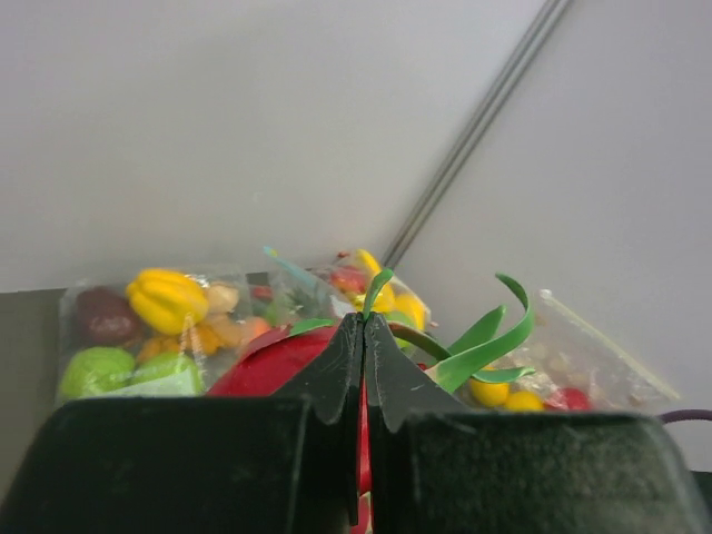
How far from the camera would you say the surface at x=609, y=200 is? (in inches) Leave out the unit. 28.4
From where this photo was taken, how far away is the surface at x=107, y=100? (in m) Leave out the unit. 0.466
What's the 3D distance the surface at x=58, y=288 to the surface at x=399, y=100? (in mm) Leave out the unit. 583
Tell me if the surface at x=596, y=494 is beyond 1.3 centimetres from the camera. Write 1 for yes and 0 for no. 1
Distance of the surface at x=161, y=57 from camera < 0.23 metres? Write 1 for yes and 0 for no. 0
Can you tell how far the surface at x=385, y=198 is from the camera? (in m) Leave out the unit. 0.900
